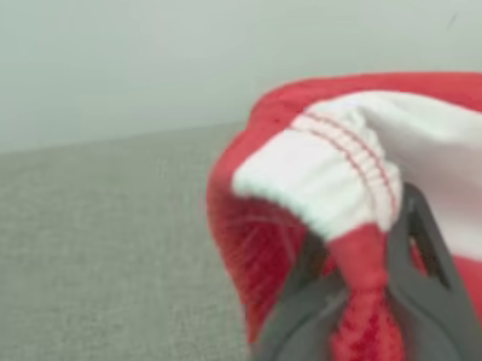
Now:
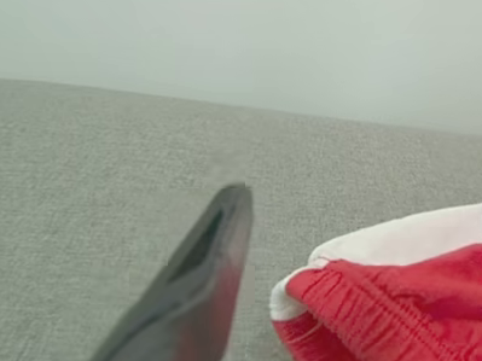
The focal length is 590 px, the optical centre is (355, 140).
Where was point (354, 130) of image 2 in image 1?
[189, 144]
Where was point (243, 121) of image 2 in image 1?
[69, 167]
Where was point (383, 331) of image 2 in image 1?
moved
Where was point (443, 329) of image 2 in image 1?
moved
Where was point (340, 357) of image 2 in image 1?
moved
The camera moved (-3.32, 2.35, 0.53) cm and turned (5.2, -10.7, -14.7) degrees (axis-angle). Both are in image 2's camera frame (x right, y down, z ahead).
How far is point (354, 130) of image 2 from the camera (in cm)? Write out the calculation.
In image 1: (189, 144)
Lens distortion: small
With the camera's turn undone = (189, 144) rotated by (-5.2, 10.7, 14.7) degrees = (299, 169)
Shift in x = 299 - 354 = -55 px
Pixels from centre = 299 - 355 = -56 px
Depth = (focal length · move right - pixels from centre · move ahead) / shift = (590 · (-3.32) - (-56) · 0.53) / (-55) = (-1958.8 - (-29.68)) / (-55) = -1929.12 / (-55) = 35.1 cm
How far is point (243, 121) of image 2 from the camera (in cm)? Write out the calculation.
In image 1: (69, 167)
Lens distortion: small
With the camera's turn undone = (69, 167) rotated by (-5.2, 10.7, 14.7) degrees = (189, 161)
Shift in x = 189 - 243 = -54 px
Pixels from centre = 189 - 355 = -166 px
Depth = (focal length · move right - pixels from centre · move ahead) / shift = (590 · (-3.32) - (-166) · 0.53) / (-54) = (-1958.8 - (-87.98)) / (-54) = -1870.82 / (-54) = 34.6 cm
